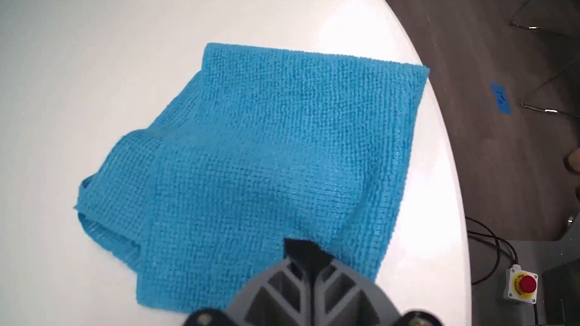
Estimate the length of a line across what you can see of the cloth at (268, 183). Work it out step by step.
Real size ≈ 12.7 cm
Edge pixels: (104, 162), (399, 201)
Size in pixels = √((399 − 104)² + (201 − 162)²) = 298 px
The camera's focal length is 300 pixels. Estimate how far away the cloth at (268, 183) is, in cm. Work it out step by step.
Depth = focal length × real size ÷ size in pixels = 300 × 12.7 ÷ 298 = 12.8 cm
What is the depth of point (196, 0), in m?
0.211
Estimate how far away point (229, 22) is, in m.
0.196
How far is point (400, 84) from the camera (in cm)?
14.2
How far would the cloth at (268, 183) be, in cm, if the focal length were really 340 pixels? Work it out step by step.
Depth = focal length × real size ÷ size in pixels = 340 × 12.7 ÷ 298 = 14.5 cm
